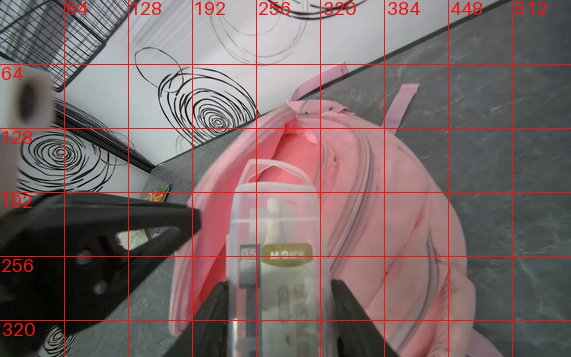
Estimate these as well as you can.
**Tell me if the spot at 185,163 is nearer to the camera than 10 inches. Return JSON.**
{"estimate": false}

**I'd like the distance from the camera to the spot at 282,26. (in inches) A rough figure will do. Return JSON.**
{"estimate_in": 16}

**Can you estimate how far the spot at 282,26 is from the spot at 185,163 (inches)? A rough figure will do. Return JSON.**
{"estimate_in": 19}

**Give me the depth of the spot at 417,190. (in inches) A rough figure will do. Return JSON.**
{"estimate_in": 6}

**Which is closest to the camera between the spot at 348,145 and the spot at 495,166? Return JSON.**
{"estimate": "spot at 348,145"}

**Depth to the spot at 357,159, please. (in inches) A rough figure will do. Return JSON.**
{"estimate_in": 7}

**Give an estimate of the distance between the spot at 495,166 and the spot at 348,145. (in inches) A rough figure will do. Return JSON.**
{"estimate_in": 7}

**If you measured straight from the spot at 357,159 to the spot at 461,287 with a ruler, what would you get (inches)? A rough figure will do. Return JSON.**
{"estimate_in": 5}

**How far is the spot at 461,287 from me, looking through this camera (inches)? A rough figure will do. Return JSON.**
{"estimate_in": 6}

